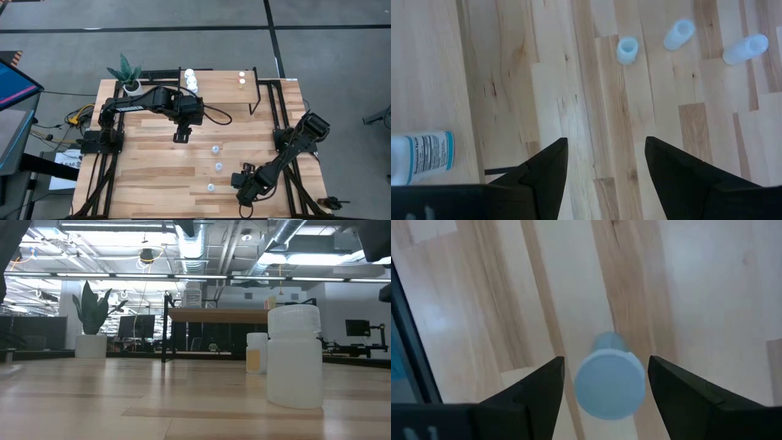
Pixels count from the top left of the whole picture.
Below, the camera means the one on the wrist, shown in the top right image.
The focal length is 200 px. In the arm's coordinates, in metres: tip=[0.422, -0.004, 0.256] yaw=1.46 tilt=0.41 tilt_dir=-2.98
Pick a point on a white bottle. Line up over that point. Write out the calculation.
White bottle: pixel (421, 157)
Spot straight below the gripper: (611, 128)
Gap right in the image ≈ -0.192 m
Gap up in the image ≈ -0.023 m
Image right, in the arm's axes = (cos(yaw), sin(yaw)) = (cos(1.46), sin(1.46)) = (0.111, 0.994)
Image up, in the arm's axes = (-sin(yaw), cos(yaw)) = (-0.994, 0.111)
Move = gap right · image right + gap up · image up = -0.192 · (0.111, 0.994) + (-0.023) · (-0.994, 0.111) = (0.002, -0.193) m
New position = tip + move = (0.422, -0.004) + (0.002, -0.193) = (0.424, -0.197) m
Distance to move = √(0.002² + (-0.193)²) = 0.193 m
Lined up already (within 0.02 m)? 0.193 ≥ 0.02, so no
